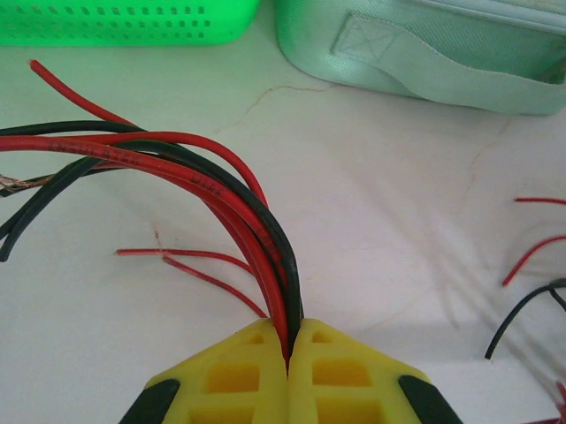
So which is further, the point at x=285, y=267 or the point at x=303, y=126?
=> the point at x=303, y=126
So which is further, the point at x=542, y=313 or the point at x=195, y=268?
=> the point at x=542, y=313
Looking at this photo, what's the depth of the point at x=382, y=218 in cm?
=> 22.5 centimetres
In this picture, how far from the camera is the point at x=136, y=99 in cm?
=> 21.5 centimetres
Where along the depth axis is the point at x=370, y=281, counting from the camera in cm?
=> 21.1 centimetres
